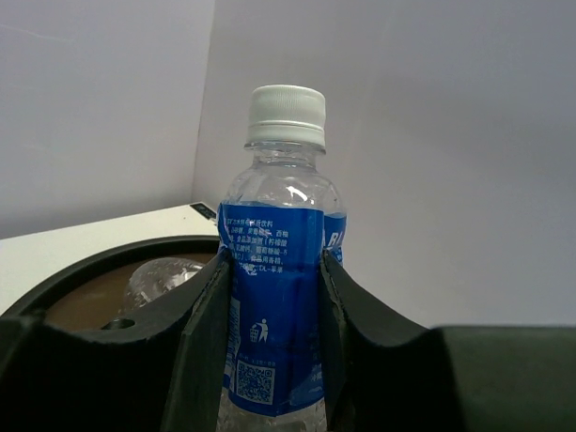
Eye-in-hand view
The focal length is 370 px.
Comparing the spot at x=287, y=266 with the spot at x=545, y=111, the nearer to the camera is the spot at x=287, y=266.
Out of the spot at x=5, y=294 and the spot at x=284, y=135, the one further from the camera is the spot at x=5, y=294.
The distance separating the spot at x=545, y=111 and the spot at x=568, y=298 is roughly 0.214 meters.
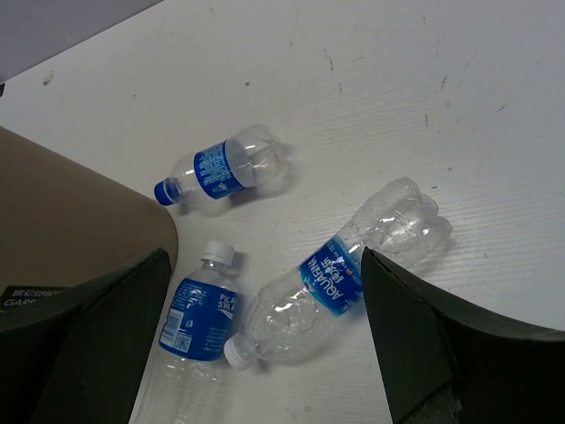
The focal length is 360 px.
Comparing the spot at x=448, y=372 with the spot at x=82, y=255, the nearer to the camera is the spot at x=448, y=372.
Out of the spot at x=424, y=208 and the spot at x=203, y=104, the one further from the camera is the spot at x=203, y=104.
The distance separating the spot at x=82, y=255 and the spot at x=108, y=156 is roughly 0.288 meters.
